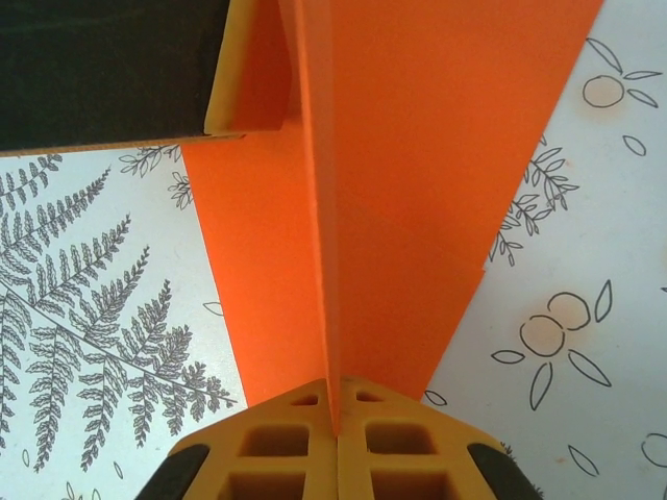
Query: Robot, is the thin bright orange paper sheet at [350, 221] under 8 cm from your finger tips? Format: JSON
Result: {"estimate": true}
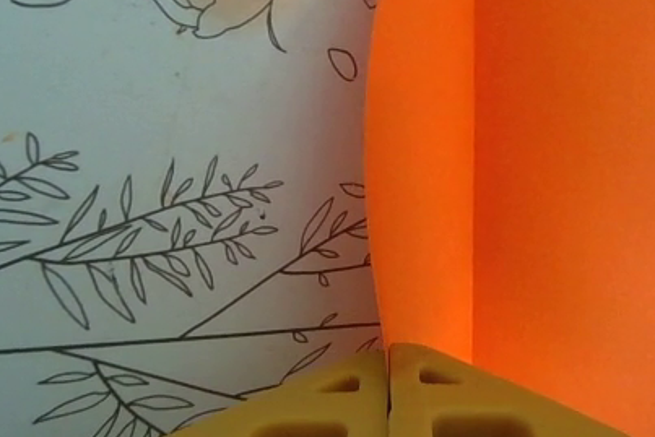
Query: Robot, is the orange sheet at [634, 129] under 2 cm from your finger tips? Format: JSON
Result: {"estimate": false}
